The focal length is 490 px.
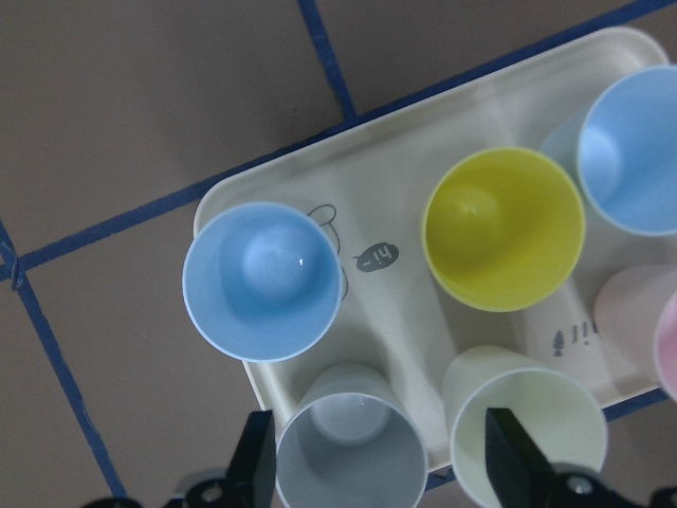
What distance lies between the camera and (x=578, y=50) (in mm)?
321

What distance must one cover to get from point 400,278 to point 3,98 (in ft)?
0.965

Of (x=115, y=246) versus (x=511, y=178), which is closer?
(x=511, y=178)

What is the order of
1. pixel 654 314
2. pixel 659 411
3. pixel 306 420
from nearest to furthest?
pixel 654 314 < pixel 306 420 < pixel 659 411

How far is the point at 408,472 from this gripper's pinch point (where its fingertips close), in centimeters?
13.9

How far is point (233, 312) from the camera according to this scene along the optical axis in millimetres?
289

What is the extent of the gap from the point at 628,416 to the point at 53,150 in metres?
0.441

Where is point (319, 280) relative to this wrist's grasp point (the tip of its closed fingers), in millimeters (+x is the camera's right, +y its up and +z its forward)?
(-26, 42, 137)

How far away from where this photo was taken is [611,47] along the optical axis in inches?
12.71

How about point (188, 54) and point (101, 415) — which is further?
point (101, 415)

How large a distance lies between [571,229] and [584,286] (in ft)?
0.298

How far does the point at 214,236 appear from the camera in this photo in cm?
27.5

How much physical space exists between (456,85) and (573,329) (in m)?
0.185

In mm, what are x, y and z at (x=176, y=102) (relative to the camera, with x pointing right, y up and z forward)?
(-112, 104, 332)

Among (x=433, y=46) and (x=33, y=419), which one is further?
(x=33, y=419)

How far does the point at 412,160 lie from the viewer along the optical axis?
330 millimetres

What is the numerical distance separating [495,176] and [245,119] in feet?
0.553

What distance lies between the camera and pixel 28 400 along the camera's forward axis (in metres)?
0.353

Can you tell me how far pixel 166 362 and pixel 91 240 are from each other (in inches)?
3.91

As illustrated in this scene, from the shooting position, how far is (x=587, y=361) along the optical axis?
1.111 ft

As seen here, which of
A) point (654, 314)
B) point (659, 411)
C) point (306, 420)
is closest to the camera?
point (654, 314)

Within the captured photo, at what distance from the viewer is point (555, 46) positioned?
1.072 ft

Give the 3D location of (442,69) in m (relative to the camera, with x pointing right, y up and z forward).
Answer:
(0.068, 0.126, 0.331)

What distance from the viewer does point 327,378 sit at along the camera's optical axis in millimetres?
302

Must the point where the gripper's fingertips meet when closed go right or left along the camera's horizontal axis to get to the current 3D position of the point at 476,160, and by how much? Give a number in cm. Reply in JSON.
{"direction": "right", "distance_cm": 6.1}

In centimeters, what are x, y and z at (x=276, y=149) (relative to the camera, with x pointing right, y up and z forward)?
(-4.4, 7.3, 33.5)

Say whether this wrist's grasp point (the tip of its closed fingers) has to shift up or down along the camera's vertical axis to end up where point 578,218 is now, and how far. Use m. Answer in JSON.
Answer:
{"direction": "up", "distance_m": 0.077}
